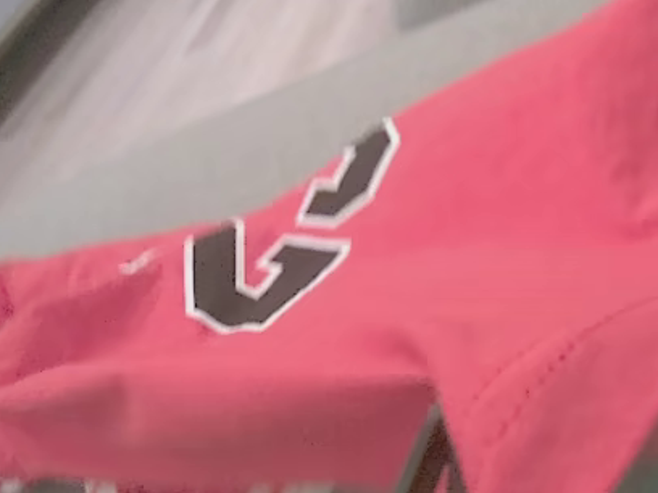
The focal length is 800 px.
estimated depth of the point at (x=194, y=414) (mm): 213
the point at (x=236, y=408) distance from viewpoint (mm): 203
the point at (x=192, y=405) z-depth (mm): 214
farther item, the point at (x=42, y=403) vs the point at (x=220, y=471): point at (x=42, y=403)
